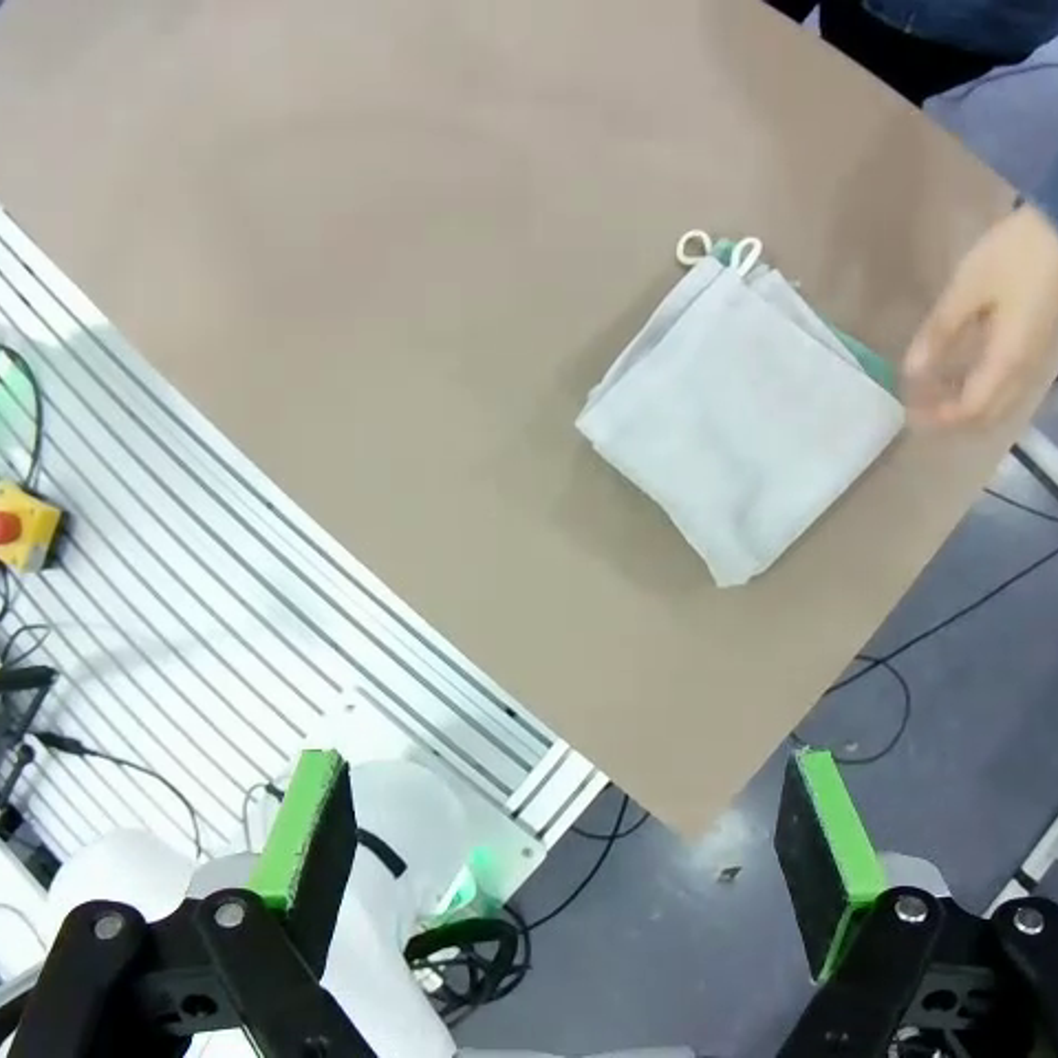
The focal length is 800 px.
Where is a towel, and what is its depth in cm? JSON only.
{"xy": [735, 413], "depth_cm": 52.7}
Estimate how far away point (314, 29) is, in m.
0.61
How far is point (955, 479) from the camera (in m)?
0.57
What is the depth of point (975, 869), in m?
1.41
